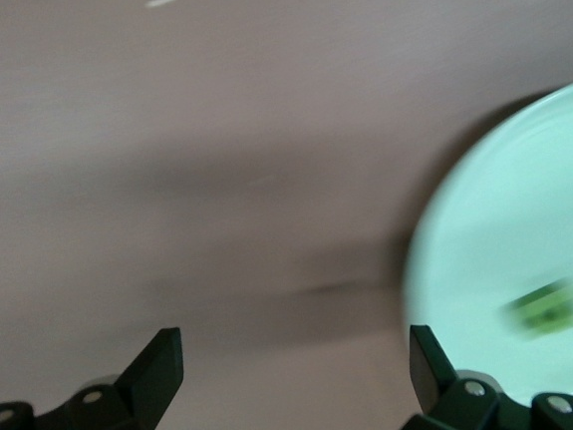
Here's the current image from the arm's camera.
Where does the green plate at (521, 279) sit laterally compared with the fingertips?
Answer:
Looks like 117 millimetres right.
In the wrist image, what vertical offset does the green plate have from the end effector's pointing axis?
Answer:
It's 9 millimetres up.
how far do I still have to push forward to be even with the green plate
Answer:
Something like 39 millimetres.
